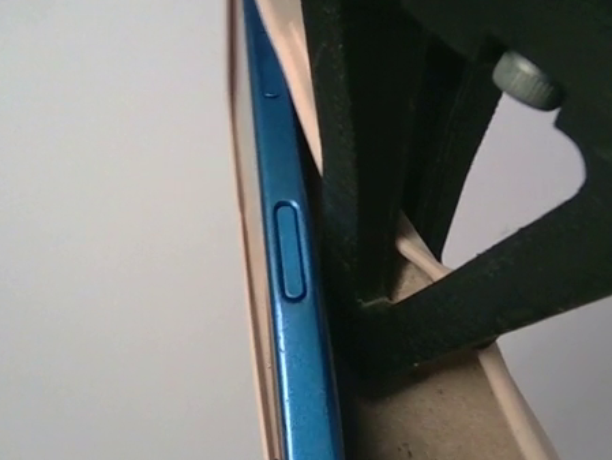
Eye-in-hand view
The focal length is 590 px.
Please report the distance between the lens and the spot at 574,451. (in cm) Around 40.5 cm.
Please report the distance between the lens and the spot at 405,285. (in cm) Around 9.6 cm.
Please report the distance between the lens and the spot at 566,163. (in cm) Around 41.9 cm.
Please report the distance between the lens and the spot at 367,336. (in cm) Around 9.2 cm.
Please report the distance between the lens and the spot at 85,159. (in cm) Around 44.2 cm.
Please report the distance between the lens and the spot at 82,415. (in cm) Around 42.7 cm.
